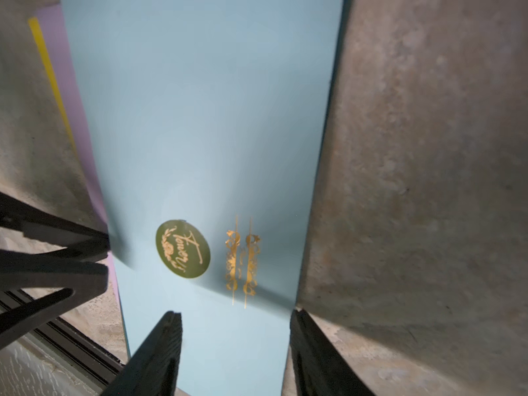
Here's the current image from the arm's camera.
**Tell me if the thin light blue envelope is further right than the fingers. Reply YES or NO.**
NO

**Tell me if the round olive-green sticker is further right than the fingers. Reply YES or NO.**
NO

**How much more forward travel do the fingers need to be level with the thin light blue envelope?**
3.0 cm

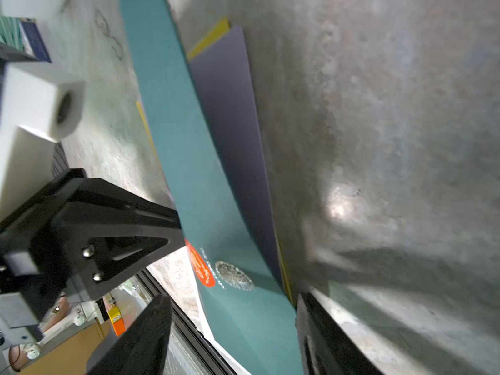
**Tell me if the round orange-red seal sticker is further right than the fingers. Reply YES or NO.**
NO

**How much more forward travel do the fingers need to be level with the round orange-red seal sticker?**
3.0 cm

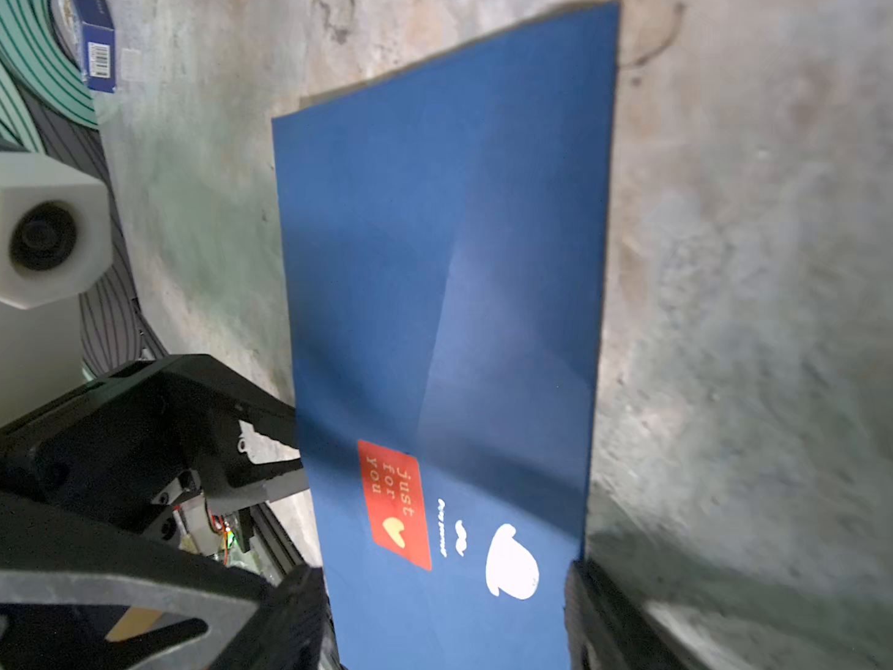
**How much more forward travel do the fingers need to be level with the navy envelope?**
3.3 cm

